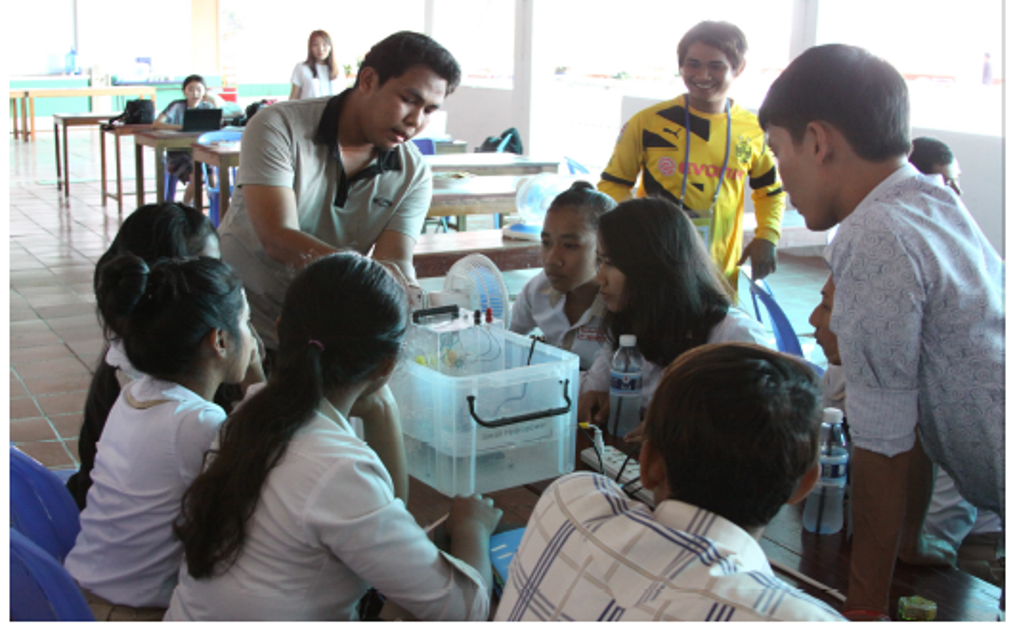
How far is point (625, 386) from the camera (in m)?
1.808
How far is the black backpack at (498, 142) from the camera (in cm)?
752.7
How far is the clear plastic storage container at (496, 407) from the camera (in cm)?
156.4
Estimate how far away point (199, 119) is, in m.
7.121
